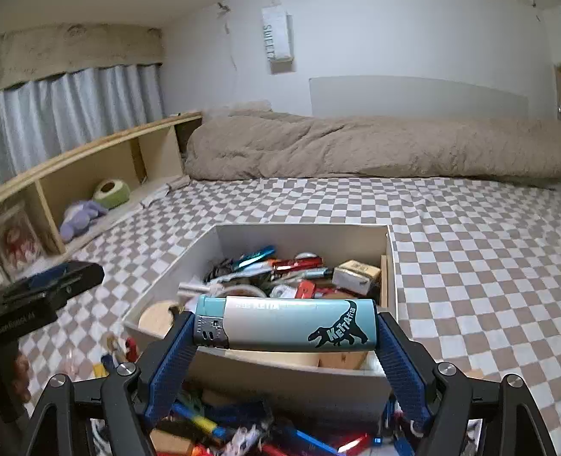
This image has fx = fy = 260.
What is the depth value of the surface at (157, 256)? The camera is 61.9 centimeters from the surface at (157, 256).
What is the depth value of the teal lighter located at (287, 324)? The camera is 10.4 centimeters from the teal lighter located at (287, 324).
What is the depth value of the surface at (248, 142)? The camera is 106.6 centimeters from the surface at (248, 142).
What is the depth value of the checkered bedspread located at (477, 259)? The camera is 43.4 centimeters from the checkered bedspread located at (477, 259).
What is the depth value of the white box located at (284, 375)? The camera is 20.0 centimeters from the white box located at (284, 375).
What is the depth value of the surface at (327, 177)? The camera is 99.3 centimeters from the surface at (327, 177).
